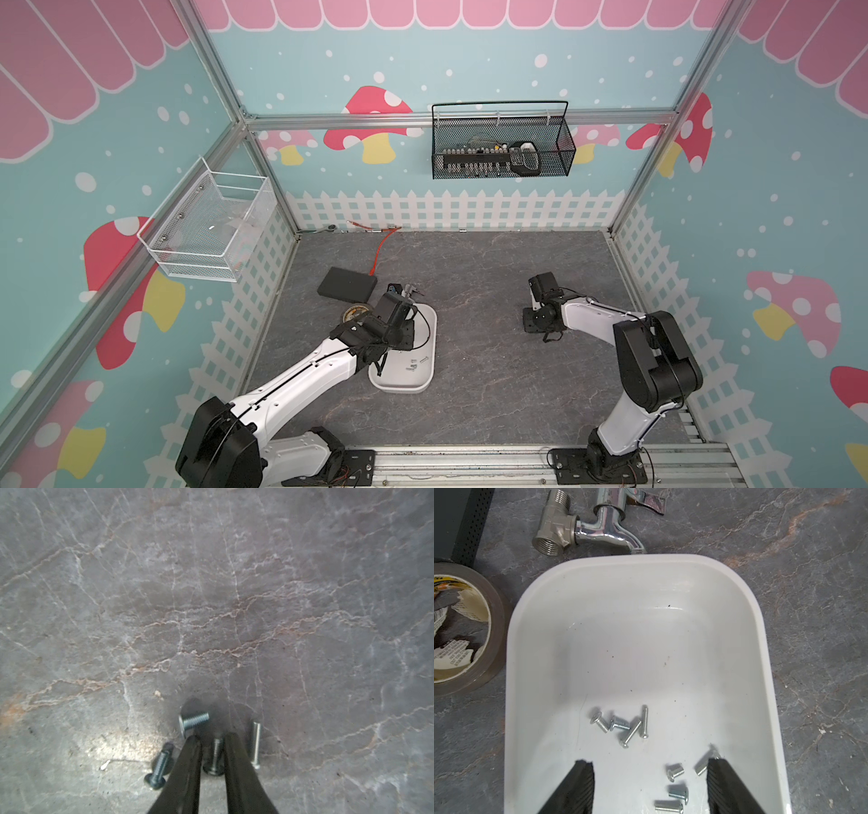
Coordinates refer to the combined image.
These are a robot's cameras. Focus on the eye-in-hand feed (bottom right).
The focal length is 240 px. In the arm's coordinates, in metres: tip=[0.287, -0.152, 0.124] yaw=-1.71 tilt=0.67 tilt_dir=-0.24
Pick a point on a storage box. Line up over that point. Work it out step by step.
Storage box: at (635, 584)
Where the gripper would land: (636, 730)
Offset right in the image ≈ -0.003 m
Offset up in the image ≈ 0.105 m
Image right, in the arm's axes = (cos(yaw), sin(yaw)) = (cos(-1.71), sin(-1.71)) = (-0.139, -0.990)
Image up, in the arm's axes = (-sin(yaw), cos(yaw)) = (0.990, -0.139)
Move = offset right × image right + offset up × image up = -0.003 × (-0.139, -0.990) + 0.105 × (0.990, -0.139) = (0.104, -0.012) m
New position = tip + move = (0.287, -0.152) + (0.104, -0.012) = (0.391, -0.164) m
Distance to move = √(0.104² + (-0.012)²) = 0.105 m
Lined up already (within 0.02 m)? 0.105 ≥ 0.02, so no
